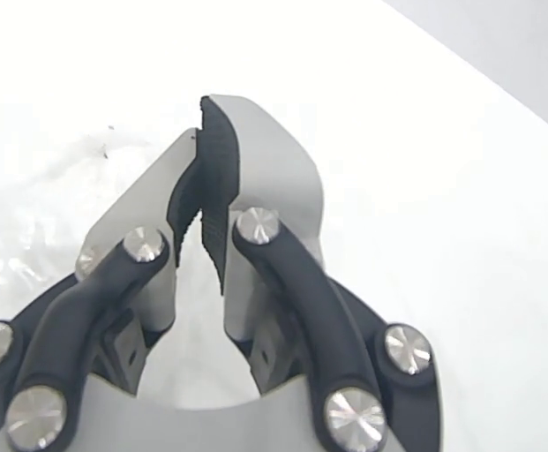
please estimate depth for the point at x=398, y=108
=> approx. 189 mm
Q: distance between the point at x=106, y=127 and the point at x=539, y=229?
=> approx. 197 mm
is the camera less than 90 mm away from the point at x=184, y=350
True or false?
=> false
